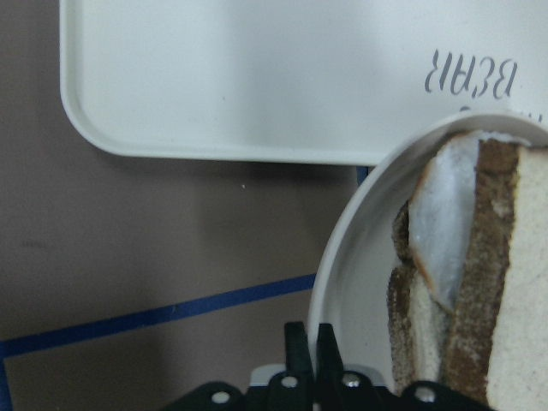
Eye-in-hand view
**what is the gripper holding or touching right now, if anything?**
Its fingers are at the rim of the round white dish, though it's not clear if they're closed on it.

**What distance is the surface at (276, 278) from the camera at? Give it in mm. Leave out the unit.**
268

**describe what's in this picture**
A round white dish with slices of bread and a white tray with lettering sit on a grey-brown surface marked with blue lines, with black gripper fingers at the bottom edge.

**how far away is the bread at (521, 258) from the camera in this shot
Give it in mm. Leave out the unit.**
156

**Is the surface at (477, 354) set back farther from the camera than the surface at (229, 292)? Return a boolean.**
False

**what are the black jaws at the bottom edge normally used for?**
They're used for grasping and holding objects.

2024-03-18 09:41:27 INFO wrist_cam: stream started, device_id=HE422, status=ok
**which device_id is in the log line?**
The device_id is HE422.

